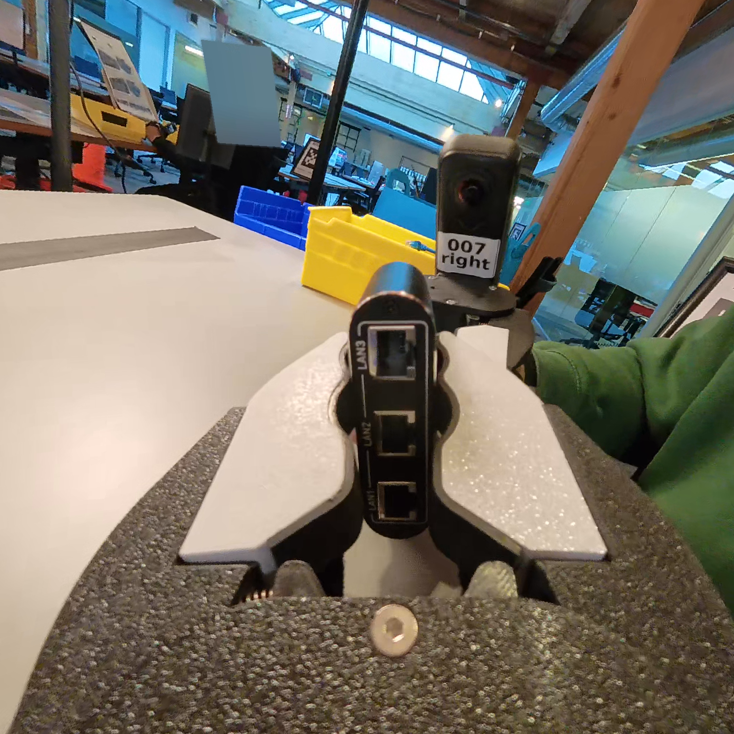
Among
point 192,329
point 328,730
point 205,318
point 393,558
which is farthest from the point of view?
point 205,318

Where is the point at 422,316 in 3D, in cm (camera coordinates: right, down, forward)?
(1.3, -1.2, 8.7)

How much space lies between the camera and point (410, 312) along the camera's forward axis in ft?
0.285

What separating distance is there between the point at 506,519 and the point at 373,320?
0.162 ft

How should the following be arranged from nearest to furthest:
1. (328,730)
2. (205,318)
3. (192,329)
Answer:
1. (328,730)
2. (192,329)
3. (205,318)

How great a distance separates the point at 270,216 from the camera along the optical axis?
2.831ft

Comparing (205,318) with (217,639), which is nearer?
(217,639)

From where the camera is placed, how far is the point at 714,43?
323.7 cm

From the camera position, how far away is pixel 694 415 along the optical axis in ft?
0.930

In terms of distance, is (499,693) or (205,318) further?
(205,318)

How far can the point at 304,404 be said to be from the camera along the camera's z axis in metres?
0.095

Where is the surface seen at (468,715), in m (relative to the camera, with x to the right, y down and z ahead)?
(0.011, 0.039, 0.042)

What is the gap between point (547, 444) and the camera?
80mm

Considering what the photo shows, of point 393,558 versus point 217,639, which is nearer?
point 217,639

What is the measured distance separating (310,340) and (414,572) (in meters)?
0.262

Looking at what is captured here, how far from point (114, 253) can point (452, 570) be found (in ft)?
1.510

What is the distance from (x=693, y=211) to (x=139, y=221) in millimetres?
3989

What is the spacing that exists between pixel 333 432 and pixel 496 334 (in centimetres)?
13.6

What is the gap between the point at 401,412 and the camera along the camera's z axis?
3.86 inches

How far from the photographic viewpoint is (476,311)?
0.213 meters

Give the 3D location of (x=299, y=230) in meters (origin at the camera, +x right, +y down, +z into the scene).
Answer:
(-0.170, -0.352, 1.010)

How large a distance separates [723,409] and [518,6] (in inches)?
255.52

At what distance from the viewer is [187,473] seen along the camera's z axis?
0.258 feet
